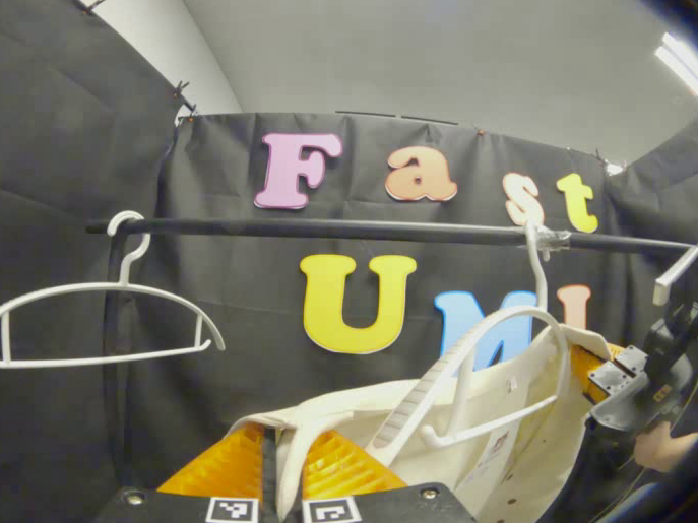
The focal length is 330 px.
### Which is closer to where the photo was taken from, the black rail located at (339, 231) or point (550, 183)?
The black rail located at (339, 231).

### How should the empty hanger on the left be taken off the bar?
Hold it near the base of its hook and lift it up until the hook clears the bar.

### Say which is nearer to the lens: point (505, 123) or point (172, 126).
Point (172, 126).

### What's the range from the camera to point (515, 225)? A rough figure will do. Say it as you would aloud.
One hundred five centimetres.

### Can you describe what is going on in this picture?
Two grippers with orange fingers are working with a cream-coloured piece of fabric, which looks like a garment, around a white hanger on a dark rail. Another white hanger hangs empty on the left. Behind them is a black cloth backdrop with colourful letters on it.

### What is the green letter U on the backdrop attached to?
The letter U is yellow, not green, and it is on the black cloth.

